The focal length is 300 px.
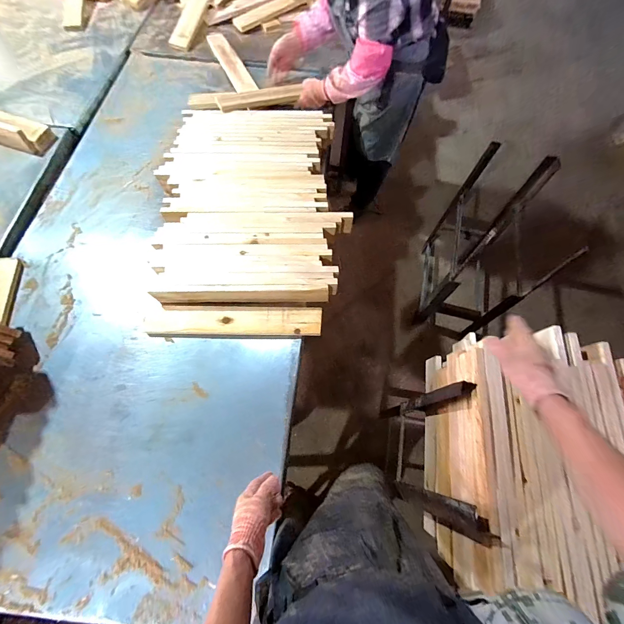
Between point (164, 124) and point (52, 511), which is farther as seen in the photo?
point (164, 124)

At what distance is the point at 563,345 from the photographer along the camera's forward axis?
0.739 meters

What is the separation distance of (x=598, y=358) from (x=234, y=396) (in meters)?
0.941

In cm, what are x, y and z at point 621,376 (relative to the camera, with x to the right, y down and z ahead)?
(74.9, 15.6, 71.5)

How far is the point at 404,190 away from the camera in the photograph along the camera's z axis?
1.763 m

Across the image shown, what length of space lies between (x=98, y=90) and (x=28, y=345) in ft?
3.477

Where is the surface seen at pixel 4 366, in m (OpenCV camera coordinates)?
(-0.786, 0.138, 0.755)

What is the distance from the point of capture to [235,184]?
3.081 feet

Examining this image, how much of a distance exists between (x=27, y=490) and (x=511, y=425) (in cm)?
111.7

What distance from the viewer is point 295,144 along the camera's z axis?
3.362 ft

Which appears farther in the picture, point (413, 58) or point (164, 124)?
point (164, 124)

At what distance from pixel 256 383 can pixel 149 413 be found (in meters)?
0.275

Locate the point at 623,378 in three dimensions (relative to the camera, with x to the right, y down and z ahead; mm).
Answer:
(751, 159, 712)

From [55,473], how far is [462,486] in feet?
3.175

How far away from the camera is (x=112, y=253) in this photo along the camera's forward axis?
0.902 metres

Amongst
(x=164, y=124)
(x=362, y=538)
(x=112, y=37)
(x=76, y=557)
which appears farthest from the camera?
(x=112, y=37)

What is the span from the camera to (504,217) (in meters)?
1.435

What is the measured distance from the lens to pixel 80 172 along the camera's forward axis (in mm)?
1051

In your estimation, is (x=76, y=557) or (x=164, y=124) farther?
(x=164, y=124)

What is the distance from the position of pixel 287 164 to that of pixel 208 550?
1.075 m

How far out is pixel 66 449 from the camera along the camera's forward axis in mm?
712

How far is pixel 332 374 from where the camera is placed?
1429mm

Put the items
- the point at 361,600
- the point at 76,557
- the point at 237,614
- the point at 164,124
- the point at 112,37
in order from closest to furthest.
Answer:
1. the point at 361,600
2. the point at 237,614
3. the point at 76,557
4. the point at 164,124
5. the point at 112,37
